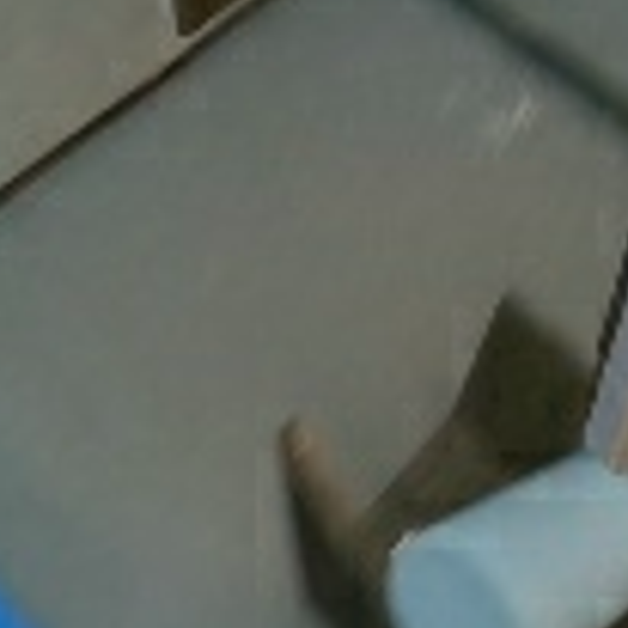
How much farther into the scene does the point at (198, 76) lie than the point at (454, 289), in inches? Just the number.
Answer: 3.1
How much farther into the scene does the point at (314, 271) lie than the point at (167, 624), in inches? Just the number.
Answer: 3.0
How much farther into the scene does the point at (106, 240) lie than the point at (155, 460), in inches? Just the number.
Answer: 2.4
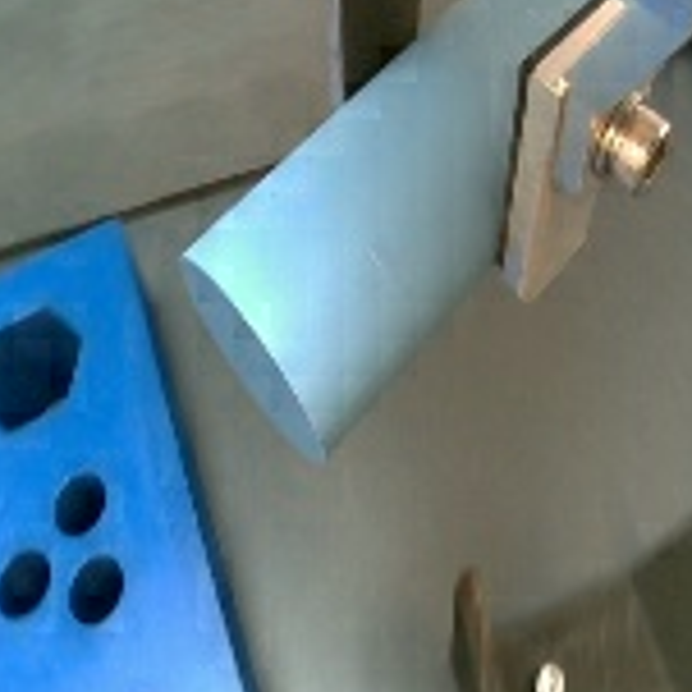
How much farther into the scene does the point at (611, 194) lie than the point at (80, 474), in inches? Just the number.
Answer: 3.6
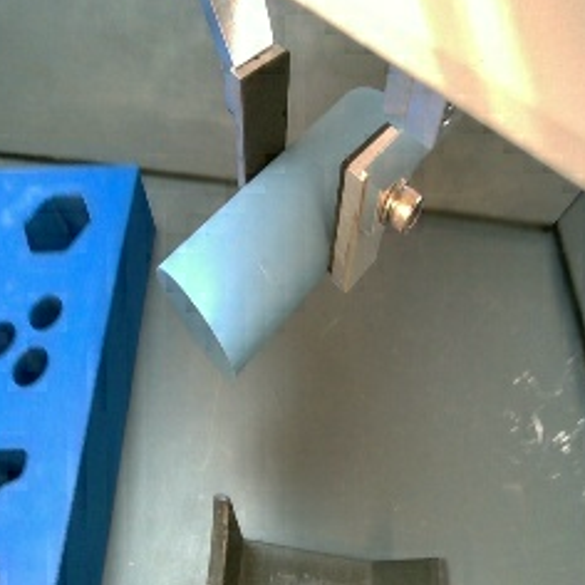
How much farther into the scene does the point at (353, 578) lie than the point at (246, 206), in inches? Just the number.
Answer: 2.7
